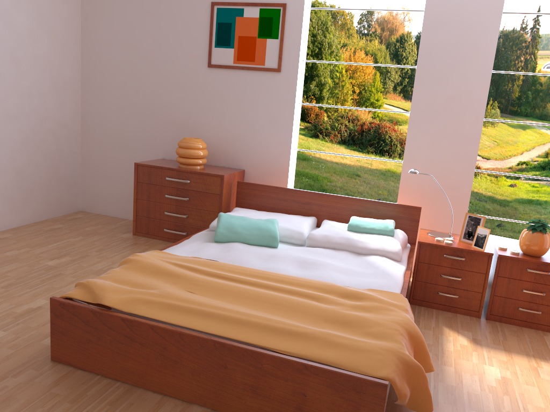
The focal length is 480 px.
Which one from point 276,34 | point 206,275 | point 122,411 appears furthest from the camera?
point 276,34

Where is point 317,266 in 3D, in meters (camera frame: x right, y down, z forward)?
(0.24, 0.34, 2.68)

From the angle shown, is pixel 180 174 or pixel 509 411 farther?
pixel 180 174

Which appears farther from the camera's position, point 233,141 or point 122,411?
point 233,141

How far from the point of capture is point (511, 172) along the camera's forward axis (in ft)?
16.9

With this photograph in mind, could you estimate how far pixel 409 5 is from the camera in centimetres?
533

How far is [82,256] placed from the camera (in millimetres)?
3418

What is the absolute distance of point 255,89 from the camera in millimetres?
3897

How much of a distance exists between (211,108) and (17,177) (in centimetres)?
169

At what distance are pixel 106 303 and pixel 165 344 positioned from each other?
309 millimetres

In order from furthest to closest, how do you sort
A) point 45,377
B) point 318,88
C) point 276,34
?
point 318,88 → point 276,34 → point 45,377

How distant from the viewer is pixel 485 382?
87.8 inches

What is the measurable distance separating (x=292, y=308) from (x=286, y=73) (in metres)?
2.29

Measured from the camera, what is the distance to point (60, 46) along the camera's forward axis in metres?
4.14

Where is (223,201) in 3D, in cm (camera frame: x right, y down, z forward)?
(-40, -3, 372)

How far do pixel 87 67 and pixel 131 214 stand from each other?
1.41 m

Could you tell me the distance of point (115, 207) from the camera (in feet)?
14.9

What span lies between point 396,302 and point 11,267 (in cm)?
244

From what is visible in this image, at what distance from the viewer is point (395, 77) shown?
5.51 meters

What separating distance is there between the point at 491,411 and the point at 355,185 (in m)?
4.01

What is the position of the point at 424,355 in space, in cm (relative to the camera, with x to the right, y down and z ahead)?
(63, 64, 202)

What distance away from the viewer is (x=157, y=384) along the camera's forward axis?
192 cm

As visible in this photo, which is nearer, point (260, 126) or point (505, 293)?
point (505, 293)
